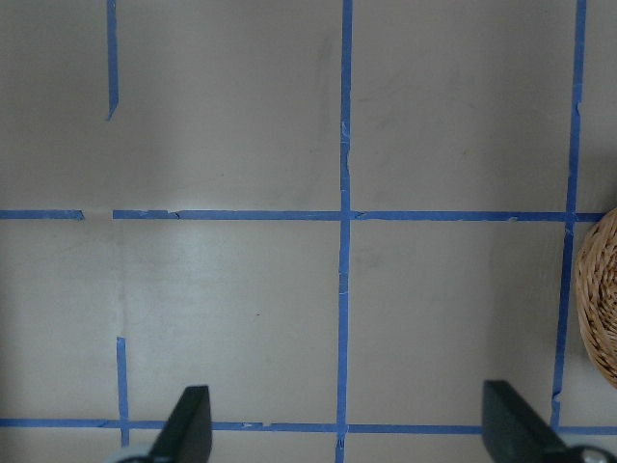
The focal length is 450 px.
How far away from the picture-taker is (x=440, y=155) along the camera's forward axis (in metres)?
0.462

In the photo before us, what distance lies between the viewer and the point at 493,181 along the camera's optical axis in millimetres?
464

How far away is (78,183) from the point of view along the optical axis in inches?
18.63

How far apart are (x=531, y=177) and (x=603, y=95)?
0.108 metres

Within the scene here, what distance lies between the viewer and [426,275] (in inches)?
18.80

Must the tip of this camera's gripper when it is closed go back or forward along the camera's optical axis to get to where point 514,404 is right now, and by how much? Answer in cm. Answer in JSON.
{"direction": "back", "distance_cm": 3.4}

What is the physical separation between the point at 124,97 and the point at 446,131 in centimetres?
33.3

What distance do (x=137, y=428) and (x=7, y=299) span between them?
0.202 m

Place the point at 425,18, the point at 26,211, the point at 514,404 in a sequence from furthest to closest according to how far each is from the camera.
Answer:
the point at 26,211 → the point at 425,18 → the point at 514,404

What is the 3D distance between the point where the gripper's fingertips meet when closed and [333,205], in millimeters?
322

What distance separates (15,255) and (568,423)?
2.082ft

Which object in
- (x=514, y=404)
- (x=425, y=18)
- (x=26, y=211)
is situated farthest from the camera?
(x=26, y=211)

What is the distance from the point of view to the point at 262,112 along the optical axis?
460 mm

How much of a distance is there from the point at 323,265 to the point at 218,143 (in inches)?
6.66

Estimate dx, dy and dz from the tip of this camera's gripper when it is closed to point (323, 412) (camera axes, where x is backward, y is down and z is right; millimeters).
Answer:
(-337, 142, 3)

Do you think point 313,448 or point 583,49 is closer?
point 583,49

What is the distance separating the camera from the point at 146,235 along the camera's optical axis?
478 millimetres

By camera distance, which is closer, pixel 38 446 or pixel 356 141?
pixel 356 141

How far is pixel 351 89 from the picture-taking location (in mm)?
456

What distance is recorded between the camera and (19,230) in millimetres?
480

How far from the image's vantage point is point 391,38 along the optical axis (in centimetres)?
44.9

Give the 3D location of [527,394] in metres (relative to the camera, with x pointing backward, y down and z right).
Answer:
(-0.491, 0.178, 0.240)

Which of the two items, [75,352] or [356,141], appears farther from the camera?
[75,352]

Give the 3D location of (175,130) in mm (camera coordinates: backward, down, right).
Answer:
(-464, -106, -139)

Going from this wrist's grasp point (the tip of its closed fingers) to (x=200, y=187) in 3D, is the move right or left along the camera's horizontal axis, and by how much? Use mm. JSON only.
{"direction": "left", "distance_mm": 128}

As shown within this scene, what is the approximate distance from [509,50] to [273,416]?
0.459 metres

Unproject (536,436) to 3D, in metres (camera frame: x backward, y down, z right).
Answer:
(-0.111, 0.051, 0.057)
